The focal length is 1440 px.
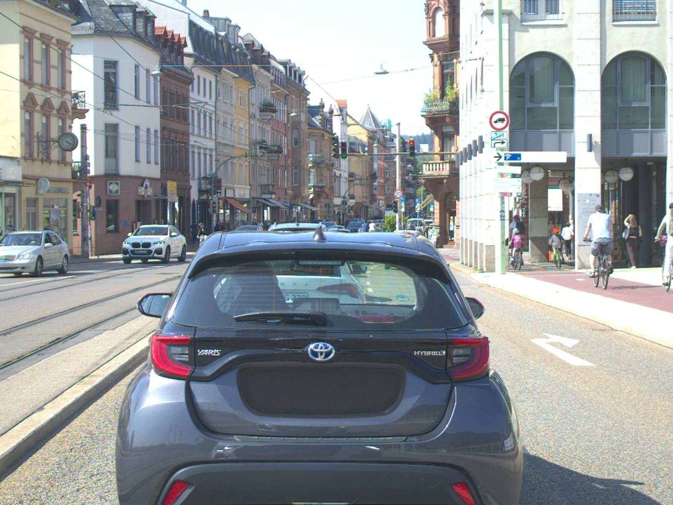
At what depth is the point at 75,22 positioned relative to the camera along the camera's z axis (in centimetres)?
7286

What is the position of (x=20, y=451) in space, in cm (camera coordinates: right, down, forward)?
(-198, 124, 904)

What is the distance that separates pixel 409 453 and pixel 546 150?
1414 inches

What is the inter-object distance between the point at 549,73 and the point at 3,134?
30.7 metres

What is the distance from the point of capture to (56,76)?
6982 centimetres

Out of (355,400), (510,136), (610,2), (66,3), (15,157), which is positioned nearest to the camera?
(355,400)

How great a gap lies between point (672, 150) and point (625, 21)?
13.9 feet

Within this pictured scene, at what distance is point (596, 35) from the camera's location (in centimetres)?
4471

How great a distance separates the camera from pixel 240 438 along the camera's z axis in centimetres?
593

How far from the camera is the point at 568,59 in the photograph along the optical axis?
44986mm

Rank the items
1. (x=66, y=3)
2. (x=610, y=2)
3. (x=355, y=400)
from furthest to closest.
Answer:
1. (x=66, y=3)
2. (x=610, y=2)
3. (x=355, y=400)

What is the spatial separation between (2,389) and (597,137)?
113 feet

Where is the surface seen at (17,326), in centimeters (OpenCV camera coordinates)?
(-458, 106, 2069)

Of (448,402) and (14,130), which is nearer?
(448,402)

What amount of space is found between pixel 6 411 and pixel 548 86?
118 feet

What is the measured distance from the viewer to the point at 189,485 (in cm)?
589

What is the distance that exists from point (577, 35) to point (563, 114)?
8.04ft

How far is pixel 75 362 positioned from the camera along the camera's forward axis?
1484cm

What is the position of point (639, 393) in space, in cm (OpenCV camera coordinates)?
(283, 131, 1351)

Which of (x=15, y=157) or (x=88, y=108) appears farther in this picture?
(x=88, y=108)

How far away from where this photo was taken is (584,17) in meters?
44.8

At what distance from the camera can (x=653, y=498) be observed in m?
8.29
